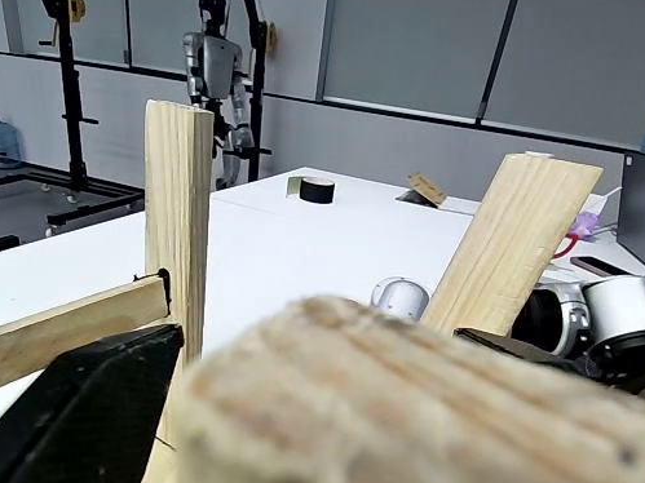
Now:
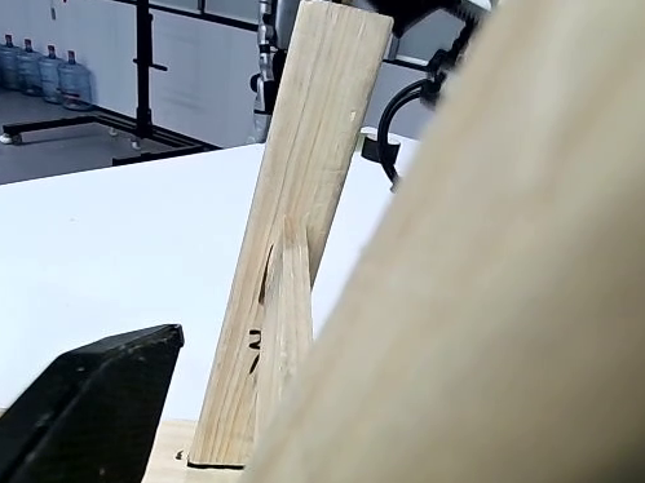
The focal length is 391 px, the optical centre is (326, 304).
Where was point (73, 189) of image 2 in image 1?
[10, 266]
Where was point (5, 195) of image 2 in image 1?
out of view
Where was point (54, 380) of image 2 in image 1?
on the gripper
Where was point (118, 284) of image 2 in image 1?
hidden
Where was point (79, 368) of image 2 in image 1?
on the gripper
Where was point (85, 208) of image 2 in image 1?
[26, 286]
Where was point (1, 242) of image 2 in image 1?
out of view
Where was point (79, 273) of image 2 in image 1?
hidden
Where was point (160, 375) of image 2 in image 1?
on the gripper
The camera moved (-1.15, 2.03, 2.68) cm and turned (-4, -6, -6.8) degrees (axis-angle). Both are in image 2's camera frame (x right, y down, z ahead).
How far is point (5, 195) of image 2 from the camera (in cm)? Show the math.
In image 1: out of view, so can't triangulate
Estimated depth: about 46.1 cm
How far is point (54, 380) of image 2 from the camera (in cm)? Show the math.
In image 1: it moves with the camera, so can't triangulate
Estimated depth: about 6.3 cm
